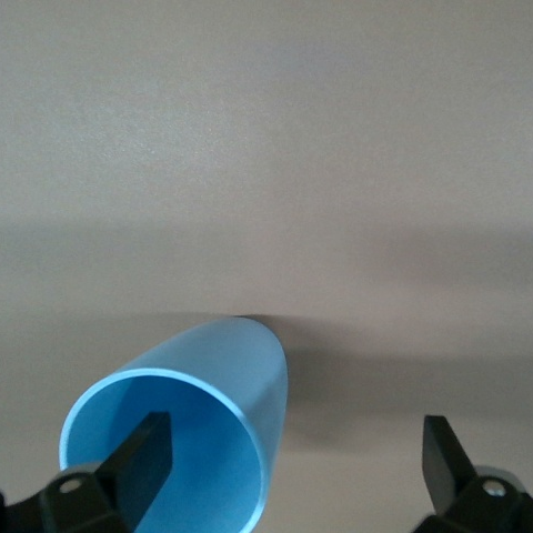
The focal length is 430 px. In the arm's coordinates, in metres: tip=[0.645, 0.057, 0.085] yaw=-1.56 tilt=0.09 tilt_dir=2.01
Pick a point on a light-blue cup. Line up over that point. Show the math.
Light-blue cup: pixel (217, 376)
Spot straight below the gripper: (322, 347)
Gap right in the image ≈ -0.030 m
Gap up in the image ≈ 0.021 m, ignoring height (the point only appears below the landing spot because of the viewpoint)
Image right, in the arm's axes = (cos(yaw), sin(yaw)) = (cos(-1.56), sin(-1.56)) = (0.011, -1.000)
Image up, in the arm's axes = (-sin(yaw), cos(yaw)) = (1.000, 0.011)
Move = gap right * image right + gap up * image up = -0.030 * (0.011, -1.000) + 0.021 * (1.000, 0.011) = (0.021, 0.030) m
New position = tip + move = (0.645, 0.057) + (0.021, 0.030) = (0.666, 0.087) m
Length of the move = sqrt(0.021^2 + 0.030^2) = 0.037 m
Already lined up (within 0.02 m)? 0.037 >= 0.02, so no
